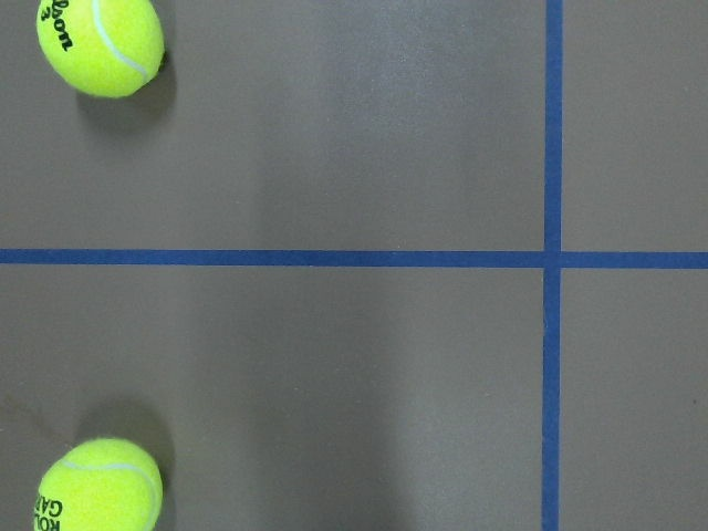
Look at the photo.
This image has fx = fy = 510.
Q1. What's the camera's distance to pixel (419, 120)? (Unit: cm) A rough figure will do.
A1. Estimated at 32 cm.

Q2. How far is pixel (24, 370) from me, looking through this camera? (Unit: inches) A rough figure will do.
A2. 13 in from the camera.

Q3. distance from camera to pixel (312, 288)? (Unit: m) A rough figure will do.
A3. Approximately 0.33 m.

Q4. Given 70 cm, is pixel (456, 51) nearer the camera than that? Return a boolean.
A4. True

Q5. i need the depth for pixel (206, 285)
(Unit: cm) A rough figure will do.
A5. Around 33 cm.

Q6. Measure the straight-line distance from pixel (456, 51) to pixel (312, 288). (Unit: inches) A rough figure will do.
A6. Roughly 7 in.

